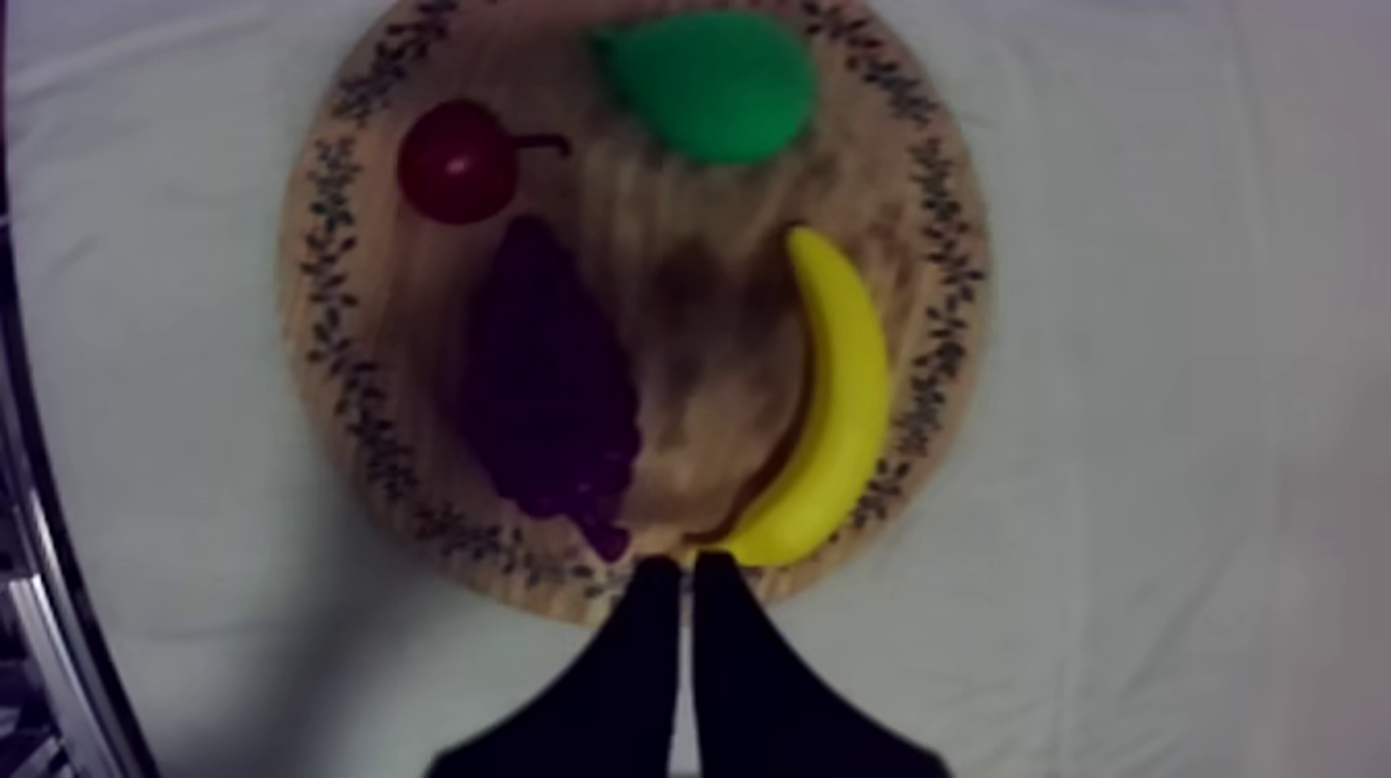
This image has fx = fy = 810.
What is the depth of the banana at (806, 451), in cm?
32.6
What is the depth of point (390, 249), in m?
0.29
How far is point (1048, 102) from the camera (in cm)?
35.4
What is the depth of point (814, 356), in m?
0.33
